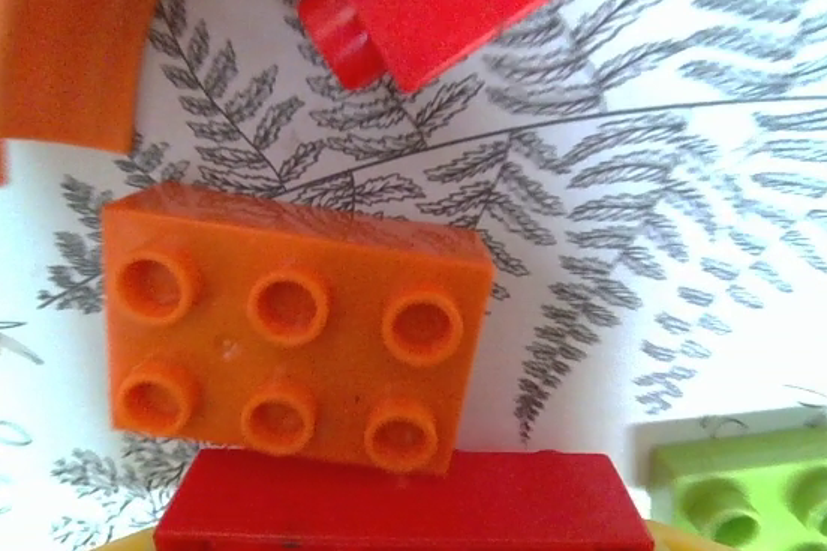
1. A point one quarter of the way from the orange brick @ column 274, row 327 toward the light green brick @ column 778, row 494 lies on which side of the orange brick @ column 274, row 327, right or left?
right
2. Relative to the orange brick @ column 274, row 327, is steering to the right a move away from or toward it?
away from
